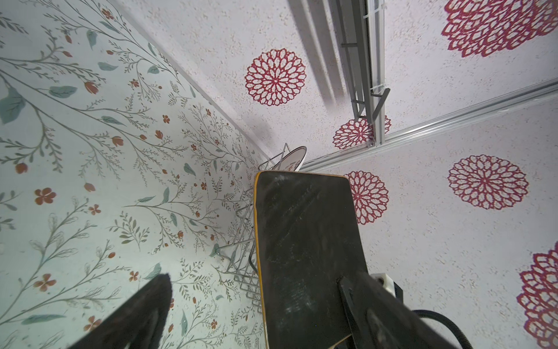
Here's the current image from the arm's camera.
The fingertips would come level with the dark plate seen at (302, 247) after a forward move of twelve centimetres.
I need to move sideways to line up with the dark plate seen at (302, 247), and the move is five centimetres right.
